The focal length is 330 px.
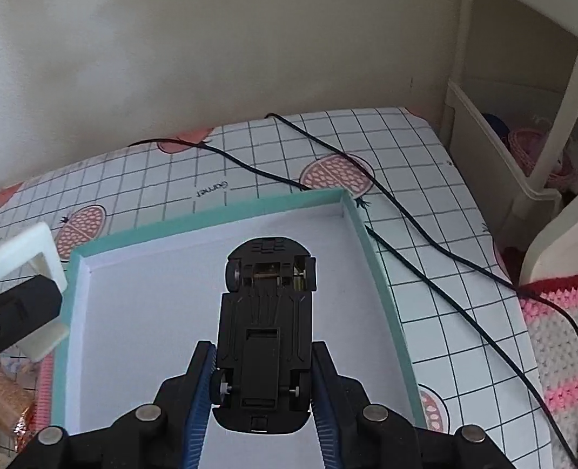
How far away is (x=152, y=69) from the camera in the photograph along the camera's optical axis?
1.181 feet

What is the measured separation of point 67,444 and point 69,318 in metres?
0.196

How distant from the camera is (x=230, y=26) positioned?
0.334 metres

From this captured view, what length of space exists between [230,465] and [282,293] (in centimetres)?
13.1

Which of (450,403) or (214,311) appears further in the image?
(214,311)

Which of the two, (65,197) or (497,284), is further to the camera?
(65,197)

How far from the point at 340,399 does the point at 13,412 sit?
248 millimetres

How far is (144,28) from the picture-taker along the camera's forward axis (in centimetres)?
31.4

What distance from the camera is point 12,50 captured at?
0.272 meters

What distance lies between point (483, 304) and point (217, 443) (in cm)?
21.0

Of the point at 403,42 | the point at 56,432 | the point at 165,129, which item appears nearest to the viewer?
the point at 56,432

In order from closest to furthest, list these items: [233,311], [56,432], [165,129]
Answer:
[56,432]
[233,311]
[165,129]

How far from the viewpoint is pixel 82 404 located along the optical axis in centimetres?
18.6

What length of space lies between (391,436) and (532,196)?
0.301 meters

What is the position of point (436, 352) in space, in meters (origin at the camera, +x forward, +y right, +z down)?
(0.199, 0.102, 0.077)

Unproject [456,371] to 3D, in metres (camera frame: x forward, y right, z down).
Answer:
(0.189, 0.115, 0.088)

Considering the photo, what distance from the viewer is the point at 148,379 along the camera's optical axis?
19.8 cm

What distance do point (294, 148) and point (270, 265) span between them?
225mm

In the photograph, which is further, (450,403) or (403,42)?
(403,42)

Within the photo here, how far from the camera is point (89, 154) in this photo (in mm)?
439

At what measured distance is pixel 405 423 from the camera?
0.071 metres

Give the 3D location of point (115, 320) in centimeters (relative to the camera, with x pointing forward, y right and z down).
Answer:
(22.6, -13.4, 6.6)

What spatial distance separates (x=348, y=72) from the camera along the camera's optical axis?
398 millimetres
